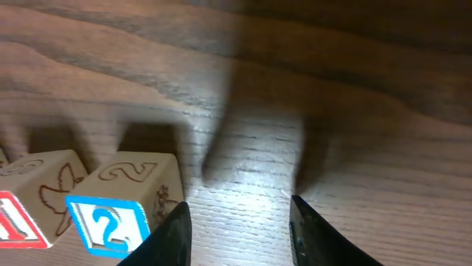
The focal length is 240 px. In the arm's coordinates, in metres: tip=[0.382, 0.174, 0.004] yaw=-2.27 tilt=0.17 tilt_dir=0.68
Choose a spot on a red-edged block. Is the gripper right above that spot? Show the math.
Red-edged block: pixel (20, 235)
Where the gripper would land: (238, 197)
Gap right in the picture: about -0.084 m
Gap up in the picture: about -0.007 m
Picture right, in the arm's axes = (cos(yaw), sin(yaw)) = (cos(-2.27), sin(-2.27)) = (-0.644, -0.765)
Picture up, in the arm's axes = (-sin(yaw), cos(yaw)) = (0.765, -0.644)
Move = gap right * picture right + gap up * picture up = -0.084 * (-0.644, -0.765) + (-0.007) * (0.765, -0.644) = (0.049, 0.069) m
Target = tip + move = (0.382, 0.174) + (0.049, 0.069) = (0.431, 0.243) m
Distance to move = sqrt(0.049^2 + 0.069^2) = 0.085 m
Lined up (within 0.02 m)? 0.085 >= 0.02, so no
